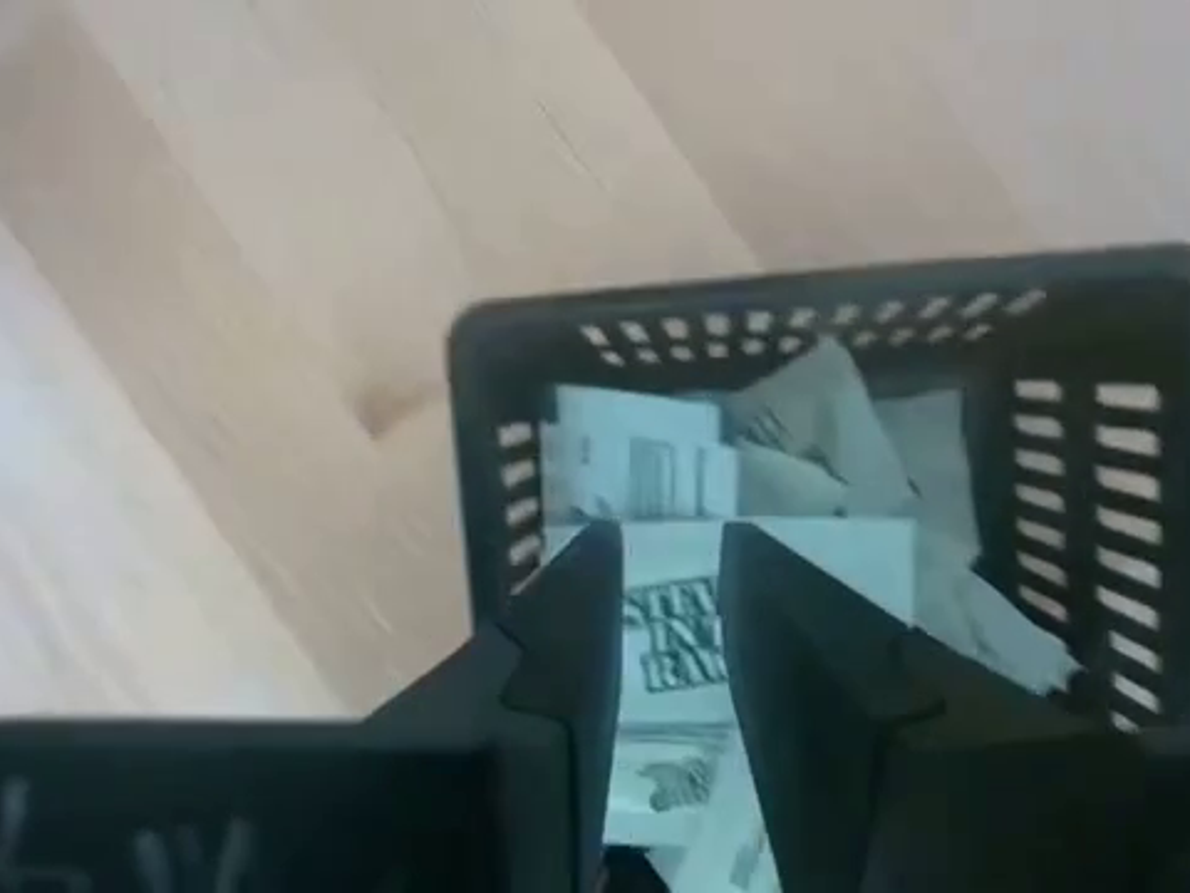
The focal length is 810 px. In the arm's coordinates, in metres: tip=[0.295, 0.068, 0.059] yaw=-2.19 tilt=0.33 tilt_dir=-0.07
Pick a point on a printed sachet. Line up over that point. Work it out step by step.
Printed sachet: at (670, 638)
Spot straight below the gripper: (678, 541)
Error right in the image ~ -0.001 m
Error up in the image ~ -0.016 m
Image right, in the arm's axes = (cos(yaw), sin(yaw)) = (cos(-2.19), sin(-2.19)) = (-0.580, -0.814)
Image up, in the arm's axes = (-sin(yaw), cos(yaw)) = (0.814, -0.580)
Move = error right * image right + error up * image up = -0.001 * (-0.580, -0.814) + (-0.016) * (0.814, -0.580) = (-0.012, 0.010) m
New position = tip + move = (0.295, 0.068) + (-0.012, 0.010) = (0.283, 0.078) m
Length of the move = sqrt((-0.012)**2 + 0.010**2) = 0.016 m
Lined up before moving (within 0.02 m)? 0.016 < 0.02, so yes
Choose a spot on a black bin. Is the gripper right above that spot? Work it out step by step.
Black bin: at (1151, 435)
Spot straight below the gripper: (678, 541)
Error right in the image ~ 0.073 m
Error up in the image ~ 0.019 m
Image right, in the arm's axes = (cos(yaw), sin(yaw)) = (cos(-2.19), sin(-2.19)) = (-0.580, -0.814)
Image up, in the arm's axes = (-sin(yaw), cos(yaw)) = (0.814, -0.580)
Move = error right * image right + error up * image up = 0.073 * (-0.580, -0.814) + 0.019 * (0.814, -0.580) = (-0.027, -0.070) m
New position = tip + move = (0.295, 0.068) + (-0.027, -0.070) = (0.268, -0.002) m
Length of the move = sqrt((-0.027)**2 + (-0.070)**2) = 0.075 m
Lined up (within 0.02 m)? 0.075 >= 0.02, so no
